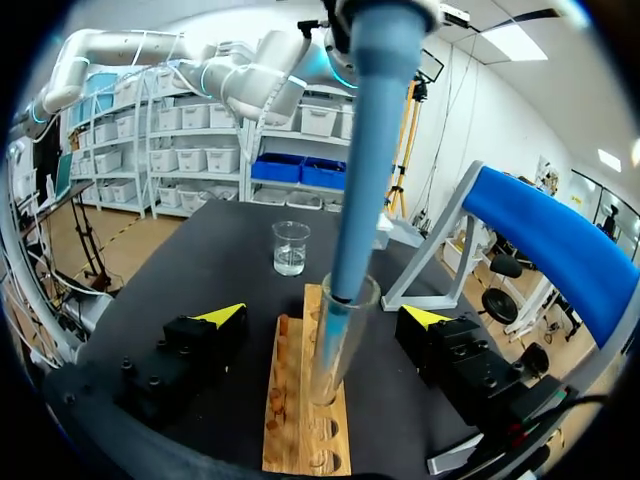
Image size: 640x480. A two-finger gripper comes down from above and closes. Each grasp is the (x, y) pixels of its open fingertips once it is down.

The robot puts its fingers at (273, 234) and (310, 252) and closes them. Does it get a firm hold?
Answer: Yes

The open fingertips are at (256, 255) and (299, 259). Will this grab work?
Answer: No

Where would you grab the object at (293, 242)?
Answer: [[266, 242], [313, 246]]

